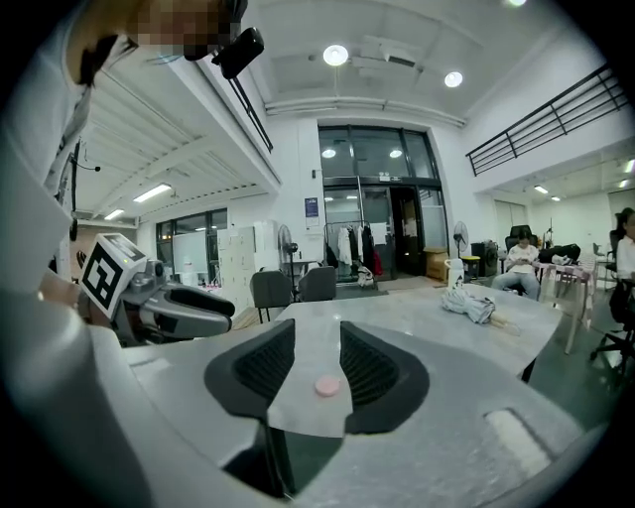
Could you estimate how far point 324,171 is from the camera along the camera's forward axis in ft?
11.88

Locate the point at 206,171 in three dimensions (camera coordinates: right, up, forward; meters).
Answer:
(-2.107, 1.450, 2.275)

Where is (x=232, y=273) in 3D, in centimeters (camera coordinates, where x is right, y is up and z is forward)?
(-186.5, -56.6, 299.5)

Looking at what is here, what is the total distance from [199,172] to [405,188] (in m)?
4.84

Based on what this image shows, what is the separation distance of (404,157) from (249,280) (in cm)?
525.3

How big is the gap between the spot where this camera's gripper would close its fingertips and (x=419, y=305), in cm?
72.0

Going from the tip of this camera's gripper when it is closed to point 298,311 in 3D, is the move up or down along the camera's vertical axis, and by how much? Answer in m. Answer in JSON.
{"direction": "down", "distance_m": 0.257}

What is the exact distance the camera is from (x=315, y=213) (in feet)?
10.96

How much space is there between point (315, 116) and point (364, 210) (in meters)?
2.92

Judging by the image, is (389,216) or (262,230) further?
(389,216)

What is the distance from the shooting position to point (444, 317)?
0.45 m

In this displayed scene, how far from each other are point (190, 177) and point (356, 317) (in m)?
3.60

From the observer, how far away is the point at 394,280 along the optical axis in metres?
3.60

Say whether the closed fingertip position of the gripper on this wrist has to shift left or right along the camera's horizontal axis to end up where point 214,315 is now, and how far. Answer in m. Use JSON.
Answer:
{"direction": "left", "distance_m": 0.107}

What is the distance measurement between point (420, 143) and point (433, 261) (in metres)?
3.70

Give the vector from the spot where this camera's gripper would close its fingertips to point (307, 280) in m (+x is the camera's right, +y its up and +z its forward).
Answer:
(-0.105, -0.283, 1.403)

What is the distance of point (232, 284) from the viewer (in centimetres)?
300.2

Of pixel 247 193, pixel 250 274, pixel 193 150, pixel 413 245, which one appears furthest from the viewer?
pixel 413 245

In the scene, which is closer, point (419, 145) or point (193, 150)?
point (193, 150)

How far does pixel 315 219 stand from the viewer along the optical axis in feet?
10.97

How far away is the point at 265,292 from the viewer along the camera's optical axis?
144.9 cm

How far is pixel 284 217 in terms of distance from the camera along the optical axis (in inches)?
132.25

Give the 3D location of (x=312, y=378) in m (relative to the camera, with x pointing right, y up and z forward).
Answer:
(-0.014, -0.311, 0.288)

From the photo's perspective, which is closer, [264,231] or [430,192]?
[264,231]

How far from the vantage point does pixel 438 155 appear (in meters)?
3.31

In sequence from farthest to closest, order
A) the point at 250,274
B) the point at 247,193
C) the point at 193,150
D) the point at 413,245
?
the point at 413,245 → the point at 247,193 → the point at 250,274 → the point at 193,150

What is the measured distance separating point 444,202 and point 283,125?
5013 millimetres
